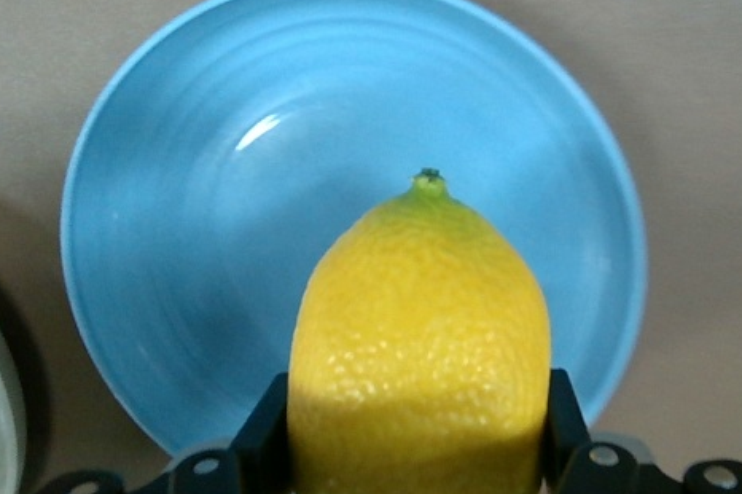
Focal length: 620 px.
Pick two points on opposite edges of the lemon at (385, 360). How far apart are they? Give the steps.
Actual size ≈ 5.5 cm
Endpoints: (290, 360), (550, 360)
Apparent size = 550 - 290 = 260 px
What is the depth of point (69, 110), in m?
0.225
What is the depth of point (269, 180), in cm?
21.8
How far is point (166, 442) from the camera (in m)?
0.227
